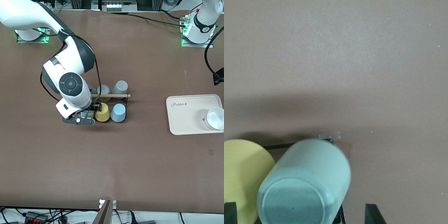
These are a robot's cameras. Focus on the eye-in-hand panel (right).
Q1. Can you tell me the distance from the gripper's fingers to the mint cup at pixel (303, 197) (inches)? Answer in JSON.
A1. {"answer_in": 0.3}

